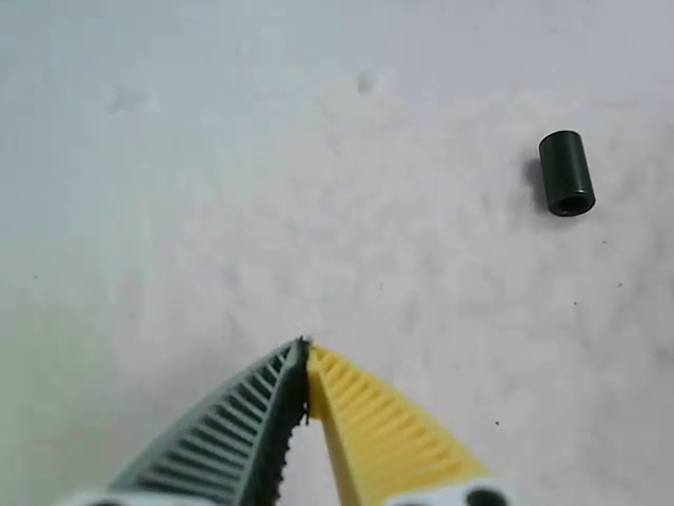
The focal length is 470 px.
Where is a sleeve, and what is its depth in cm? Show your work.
Pixel: (568, 174)
Endpoints: (555, 132), (574, 216)
Apparent span = sqrt((574 - 555)**2 + (216 - 132)**2) = 86 px
Real span ~ 3.8 cm
Distance from the camera = focal length * real span / apparent span = 470 * 3.8 / 86 = 20.8 cm
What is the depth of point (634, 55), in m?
0.25
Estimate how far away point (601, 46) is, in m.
0.26
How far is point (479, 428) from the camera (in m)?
0.17
